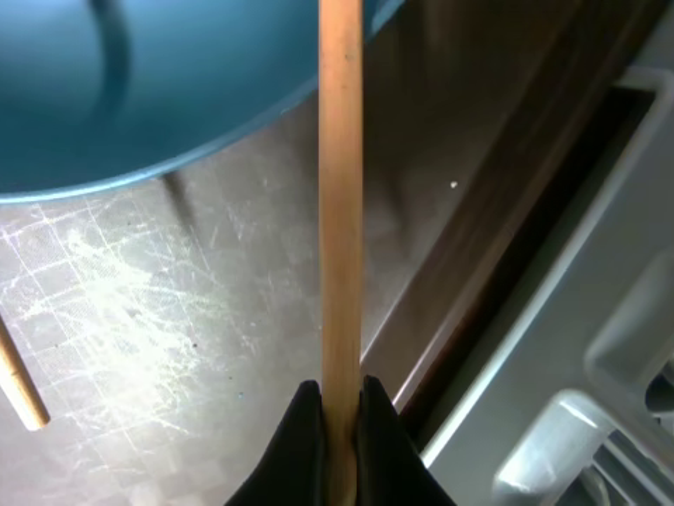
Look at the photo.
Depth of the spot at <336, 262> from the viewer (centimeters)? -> 7.5
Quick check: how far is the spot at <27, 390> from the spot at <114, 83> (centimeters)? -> 7.4
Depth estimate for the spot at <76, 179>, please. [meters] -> 0.085
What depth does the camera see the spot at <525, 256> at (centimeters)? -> 14.5
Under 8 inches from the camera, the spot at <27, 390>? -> Yes
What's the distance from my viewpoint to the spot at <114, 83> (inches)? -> 4.4
